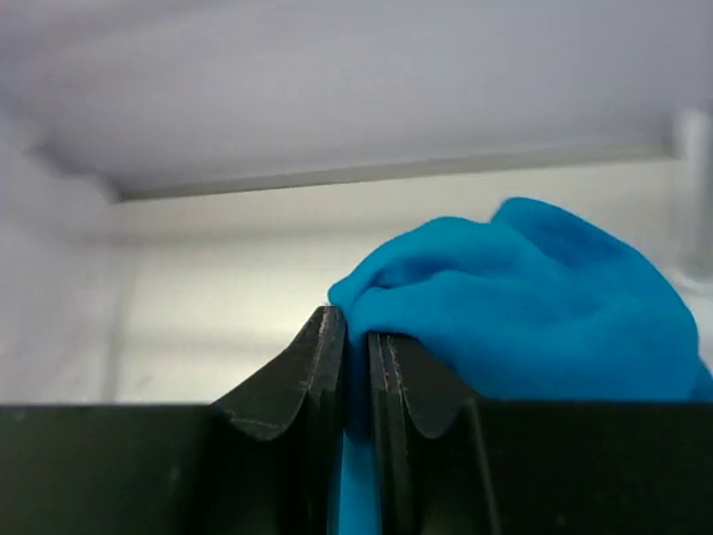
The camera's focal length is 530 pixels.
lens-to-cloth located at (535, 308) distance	139 mm
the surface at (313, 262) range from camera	675 mm
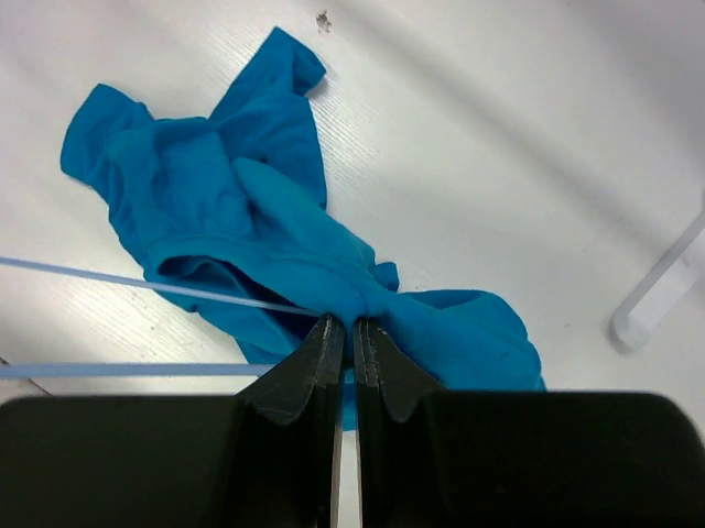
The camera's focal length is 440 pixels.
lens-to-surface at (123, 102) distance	393 mm
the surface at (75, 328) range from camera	404 mm
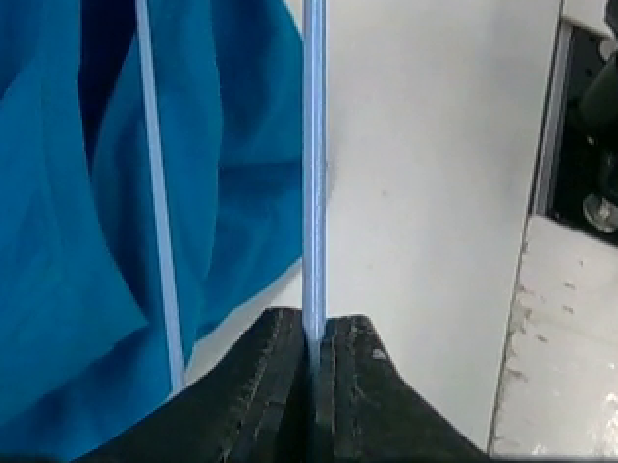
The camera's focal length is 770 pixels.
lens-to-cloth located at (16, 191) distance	256 mm
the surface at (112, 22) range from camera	258 mm
